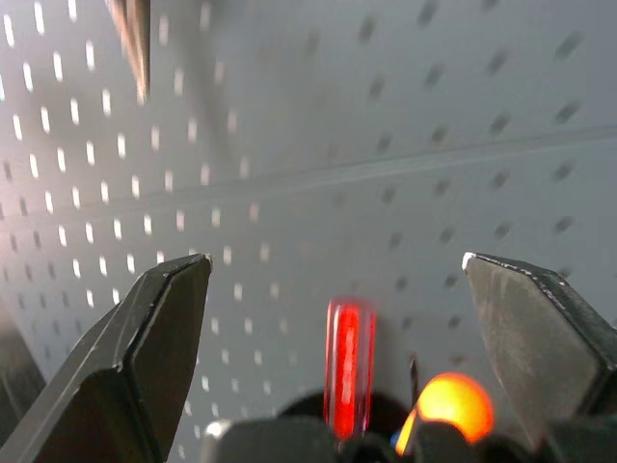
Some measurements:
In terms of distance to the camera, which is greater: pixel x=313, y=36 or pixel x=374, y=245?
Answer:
pixel x=374, y=245
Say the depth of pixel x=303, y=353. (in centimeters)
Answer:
approximately 23.8cm
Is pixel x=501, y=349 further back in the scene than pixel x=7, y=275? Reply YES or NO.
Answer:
NO
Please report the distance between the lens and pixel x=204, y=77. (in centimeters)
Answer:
approximately 19.4cm
